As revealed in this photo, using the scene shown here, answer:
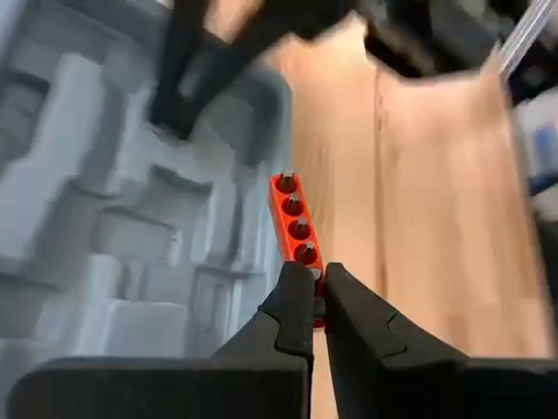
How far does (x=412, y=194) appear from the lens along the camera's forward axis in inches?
10.46

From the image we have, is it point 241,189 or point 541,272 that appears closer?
point 241,189

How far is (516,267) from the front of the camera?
33.3 centimetres

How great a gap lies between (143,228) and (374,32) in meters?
0.131

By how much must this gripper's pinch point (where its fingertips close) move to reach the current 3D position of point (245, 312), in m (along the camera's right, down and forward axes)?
(-0.024, 0.023, 0.048)

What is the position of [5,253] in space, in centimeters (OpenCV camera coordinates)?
(-8.3, 1.3, 11.3)

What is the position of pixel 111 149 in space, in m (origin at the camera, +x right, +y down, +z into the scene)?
(-0.063, -0.022, 0.141)

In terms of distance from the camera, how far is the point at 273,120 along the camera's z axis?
18.8 centimetres

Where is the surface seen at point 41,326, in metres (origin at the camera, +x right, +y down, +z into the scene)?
(-0.075, 0.037, 0.117)

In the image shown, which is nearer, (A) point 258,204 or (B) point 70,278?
(B) point 70,278

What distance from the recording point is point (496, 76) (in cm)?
42.4

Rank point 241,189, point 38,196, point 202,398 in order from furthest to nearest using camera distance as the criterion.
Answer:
point 241,189
point 38,196
point 202,398

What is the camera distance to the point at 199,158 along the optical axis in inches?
6.29

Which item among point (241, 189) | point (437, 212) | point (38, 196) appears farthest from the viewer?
point (437, 212)

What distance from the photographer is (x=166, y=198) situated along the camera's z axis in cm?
15.1

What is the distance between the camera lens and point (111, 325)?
0.125m

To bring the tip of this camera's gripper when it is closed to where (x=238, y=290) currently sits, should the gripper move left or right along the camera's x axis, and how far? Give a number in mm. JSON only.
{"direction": "left", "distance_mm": 27}

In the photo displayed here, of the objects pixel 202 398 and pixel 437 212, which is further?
pixel 437 212

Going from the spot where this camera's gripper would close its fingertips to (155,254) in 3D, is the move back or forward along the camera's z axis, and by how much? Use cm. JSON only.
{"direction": "forward", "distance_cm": 3.4}

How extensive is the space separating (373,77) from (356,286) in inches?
8.86

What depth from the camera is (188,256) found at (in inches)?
5.96

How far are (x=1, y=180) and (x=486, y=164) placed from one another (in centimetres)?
36.5

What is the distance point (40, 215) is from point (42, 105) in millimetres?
43

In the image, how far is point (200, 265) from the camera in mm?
152

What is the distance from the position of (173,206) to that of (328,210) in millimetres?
92

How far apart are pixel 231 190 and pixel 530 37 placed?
44.0cm

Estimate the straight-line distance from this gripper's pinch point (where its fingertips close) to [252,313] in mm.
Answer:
58
